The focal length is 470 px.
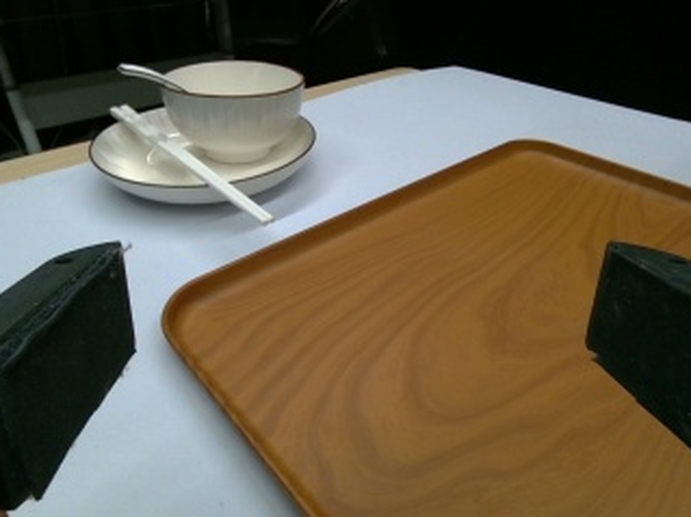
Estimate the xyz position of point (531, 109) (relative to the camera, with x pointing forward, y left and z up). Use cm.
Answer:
(56.1, -21.9, 17.6)

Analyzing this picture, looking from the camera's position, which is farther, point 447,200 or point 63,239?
point 447,200

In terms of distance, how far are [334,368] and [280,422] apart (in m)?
0.038

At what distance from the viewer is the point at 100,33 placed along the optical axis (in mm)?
1483

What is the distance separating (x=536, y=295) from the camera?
0.279 meters

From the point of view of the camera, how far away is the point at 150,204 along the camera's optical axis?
351 millimetres

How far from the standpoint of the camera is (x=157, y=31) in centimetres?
155.4

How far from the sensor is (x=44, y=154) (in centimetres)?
46.9

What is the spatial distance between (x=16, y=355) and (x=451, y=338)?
21.4 centimetres

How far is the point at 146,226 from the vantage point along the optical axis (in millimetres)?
326

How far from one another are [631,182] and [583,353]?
22.4 cm

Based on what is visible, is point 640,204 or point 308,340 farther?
point 640,204

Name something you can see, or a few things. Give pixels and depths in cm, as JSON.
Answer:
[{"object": "spoon", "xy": [144, 72], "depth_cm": 33.9}]

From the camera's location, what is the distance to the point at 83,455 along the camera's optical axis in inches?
7.43

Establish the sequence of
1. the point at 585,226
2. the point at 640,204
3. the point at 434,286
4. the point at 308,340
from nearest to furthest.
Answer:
the point at 308,340 → the point at 434,286 → the point at 585,226 → the point at 640,204

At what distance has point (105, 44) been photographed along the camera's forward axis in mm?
1506

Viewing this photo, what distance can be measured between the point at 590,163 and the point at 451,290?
0.232 m

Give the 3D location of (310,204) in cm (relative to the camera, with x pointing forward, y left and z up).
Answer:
(35.9, 2.7, 4.1)
